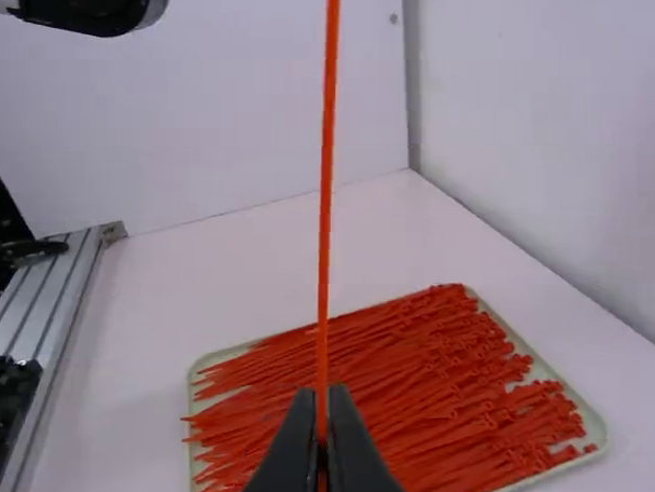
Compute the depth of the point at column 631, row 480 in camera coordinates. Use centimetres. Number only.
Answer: 34.3
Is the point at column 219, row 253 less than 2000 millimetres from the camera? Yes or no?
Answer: yes
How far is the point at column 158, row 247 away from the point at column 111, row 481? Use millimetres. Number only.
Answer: 455
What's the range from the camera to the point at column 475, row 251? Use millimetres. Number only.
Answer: 645
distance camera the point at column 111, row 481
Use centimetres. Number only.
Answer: 39.1
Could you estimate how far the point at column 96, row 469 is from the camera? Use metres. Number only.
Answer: 0.404
